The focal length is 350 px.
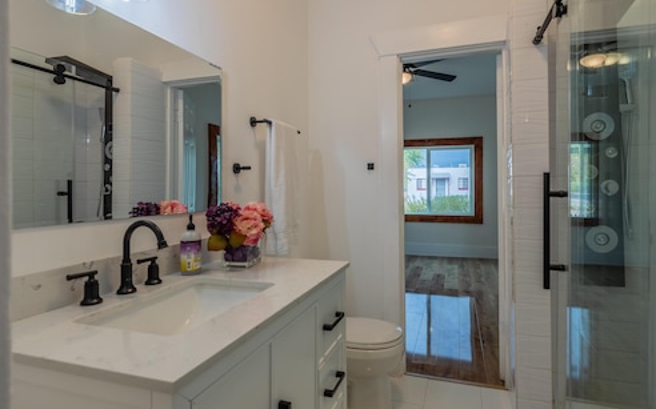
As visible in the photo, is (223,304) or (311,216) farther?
(311,216)

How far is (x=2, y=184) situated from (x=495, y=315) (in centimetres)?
364

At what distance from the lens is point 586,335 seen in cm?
128

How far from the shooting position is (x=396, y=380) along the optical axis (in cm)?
218

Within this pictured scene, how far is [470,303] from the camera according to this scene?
3.63 metres

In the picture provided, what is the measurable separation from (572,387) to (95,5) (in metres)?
2.13

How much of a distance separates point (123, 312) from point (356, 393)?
1.33 meters

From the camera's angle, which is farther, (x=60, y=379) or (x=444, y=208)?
(x=444, y=208)

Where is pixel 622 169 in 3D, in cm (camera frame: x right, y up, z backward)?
(91, 11, -106)

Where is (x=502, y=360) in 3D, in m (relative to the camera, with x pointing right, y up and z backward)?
(1.10, -0.99, -2.16)

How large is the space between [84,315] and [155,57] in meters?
0.90

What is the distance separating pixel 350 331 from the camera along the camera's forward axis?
1.88 metres

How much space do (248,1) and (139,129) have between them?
1038 mm

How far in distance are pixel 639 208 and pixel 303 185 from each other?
165 cm

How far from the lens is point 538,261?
1.74 metres

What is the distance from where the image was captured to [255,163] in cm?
189

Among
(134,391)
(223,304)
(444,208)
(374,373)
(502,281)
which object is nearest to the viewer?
(134,391)

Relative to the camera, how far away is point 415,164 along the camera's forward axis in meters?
6.19

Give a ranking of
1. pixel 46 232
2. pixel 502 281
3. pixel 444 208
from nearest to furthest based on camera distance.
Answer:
pixel 46 232 < pixel 502 281 < pixel 444 208

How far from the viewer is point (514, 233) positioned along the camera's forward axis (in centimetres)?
180

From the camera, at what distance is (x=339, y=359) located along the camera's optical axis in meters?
1.32

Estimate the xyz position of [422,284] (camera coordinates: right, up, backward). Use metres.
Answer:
(1.19, -1.01, -4.38)
